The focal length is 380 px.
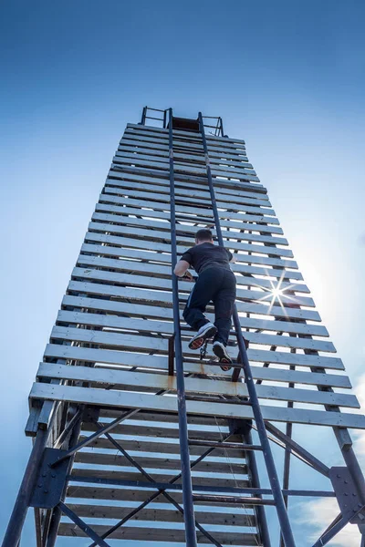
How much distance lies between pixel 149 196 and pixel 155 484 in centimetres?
465

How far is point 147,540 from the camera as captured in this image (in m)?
5.05

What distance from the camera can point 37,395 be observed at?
3623mm

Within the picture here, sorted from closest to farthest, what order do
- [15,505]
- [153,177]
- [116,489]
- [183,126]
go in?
[15,505], [116,489], [153,177], [183,126]

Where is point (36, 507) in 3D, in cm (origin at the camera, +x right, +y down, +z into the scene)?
(-120, 191, 312)

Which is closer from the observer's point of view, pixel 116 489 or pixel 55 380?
pixel 55 380

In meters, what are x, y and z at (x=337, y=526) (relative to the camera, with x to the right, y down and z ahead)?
(1.38, 2.26, 3.41)

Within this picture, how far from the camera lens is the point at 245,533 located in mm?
5070

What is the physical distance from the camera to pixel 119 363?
164 inches

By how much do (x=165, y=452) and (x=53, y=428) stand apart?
2.18 m

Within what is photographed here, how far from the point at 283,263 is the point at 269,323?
4.53ft

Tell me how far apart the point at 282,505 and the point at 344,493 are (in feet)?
5.36

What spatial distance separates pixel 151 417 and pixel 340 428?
2621mm

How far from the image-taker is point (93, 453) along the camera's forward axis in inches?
207

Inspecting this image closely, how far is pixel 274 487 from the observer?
246cm

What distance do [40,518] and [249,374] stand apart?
7.61 feet

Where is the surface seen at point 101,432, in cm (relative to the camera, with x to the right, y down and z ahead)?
(-77, 152, 365)

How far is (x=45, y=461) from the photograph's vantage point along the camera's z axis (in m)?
3.30

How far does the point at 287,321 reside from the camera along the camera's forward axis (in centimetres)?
523

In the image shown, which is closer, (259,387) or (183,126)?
(259,387)

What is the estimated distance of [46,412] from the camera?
3.53 m

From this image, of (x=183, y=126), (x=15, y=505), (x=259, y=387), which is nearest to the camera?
(x=15, y=505)

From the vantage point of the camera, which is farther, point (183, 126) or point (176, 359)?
point (183, 126)
